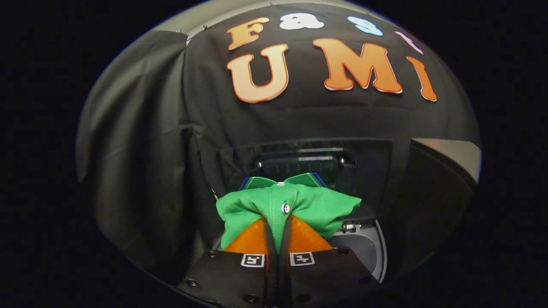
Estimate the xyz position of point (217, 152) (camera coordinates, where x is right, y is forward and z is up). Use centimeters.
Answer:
(-33.5, 73.5, 4.6)

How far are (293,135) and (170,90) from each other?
32.49 inches

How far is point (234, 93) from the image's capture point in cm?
59.6

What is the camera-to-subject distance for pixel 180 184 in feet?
2.113

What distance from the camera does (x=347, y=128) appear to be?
0.508 m

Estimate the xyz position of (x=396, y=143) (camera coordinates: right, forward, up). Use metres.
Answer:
(0.526, 0.450, 0.084)

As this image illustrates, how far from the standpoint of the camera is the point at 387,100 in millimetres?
392

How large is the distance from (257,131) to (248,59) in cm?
42.6

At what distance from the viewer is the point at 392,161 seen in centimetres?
48.6

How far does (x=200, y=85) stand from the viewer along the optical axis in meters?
0.604

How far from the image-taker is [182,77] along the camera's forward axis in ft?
1.955

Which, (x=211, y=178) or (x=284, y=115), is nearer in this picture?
(x=284, y=115)

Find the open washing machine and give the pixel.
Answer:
(364,248)

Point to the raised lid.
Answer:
(308, 162)

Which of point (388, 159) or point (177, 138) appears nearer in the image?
point (388, 159)

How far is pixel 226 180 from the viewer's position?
80.4 cm

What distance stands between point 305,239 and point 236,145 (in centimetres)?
69.5

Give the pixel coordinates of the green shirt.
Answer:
[282, 209]

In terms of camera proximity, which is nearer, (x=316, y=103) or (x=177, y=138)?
(x=316, y=103)

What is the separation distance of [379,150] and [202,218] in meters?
1.110
